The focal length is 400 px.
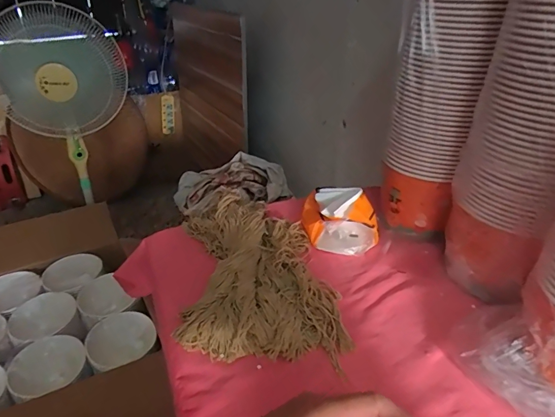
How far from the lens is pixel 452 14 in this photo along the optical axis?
57.6cm

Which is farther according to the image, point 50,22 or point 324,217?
point 50,22

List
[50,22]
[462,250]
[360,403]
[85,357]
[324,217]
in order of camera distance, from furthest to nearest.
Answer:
[50,22] → [85,357] → [324,217] → [462,250] → [360,403]

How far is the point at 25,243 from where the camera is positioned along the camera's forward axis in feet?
4.133

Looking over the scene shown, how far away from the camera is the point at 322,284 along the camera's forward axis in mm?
626

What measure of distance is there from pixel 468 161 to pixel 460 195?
4.9 centimetres

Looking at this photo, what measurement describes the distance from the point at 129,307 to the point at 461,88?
2.844ft

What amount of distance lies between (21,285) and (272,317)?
0.907 meters

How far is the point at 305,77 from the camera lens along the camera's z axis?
1.677m

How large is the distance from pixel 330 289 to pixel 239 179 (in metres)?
0.756

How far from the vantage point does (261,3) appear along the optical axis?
1.414 meters

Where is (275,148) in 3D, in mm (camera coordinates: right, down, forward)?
(-17, -284, 1899)

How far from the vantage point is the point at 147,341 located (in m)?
0.985

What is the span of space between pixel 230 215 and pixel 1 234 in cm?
99.5

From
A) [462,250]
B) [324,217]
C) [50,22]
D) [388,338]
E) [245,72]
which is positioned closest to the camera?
[388,338]

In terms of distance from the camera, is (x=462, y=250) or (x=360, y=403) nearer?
(x=360, y=403)

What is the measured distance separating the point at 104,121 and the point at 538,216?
130.5cm

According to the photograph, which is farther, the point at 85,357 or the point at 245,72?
the point at 245,72

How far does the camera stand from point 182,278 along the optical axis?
0.800m

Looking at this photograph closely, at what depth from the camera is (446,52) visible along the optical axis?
585 mm

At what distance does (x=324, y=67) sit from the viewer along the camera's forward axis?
1.655 meters

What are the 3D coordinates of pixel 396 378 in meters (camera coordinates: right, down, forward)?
(0.143, 0.209, 0.512)

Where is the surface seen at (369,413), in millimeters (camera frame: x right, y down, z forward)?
(63, 142, 286)
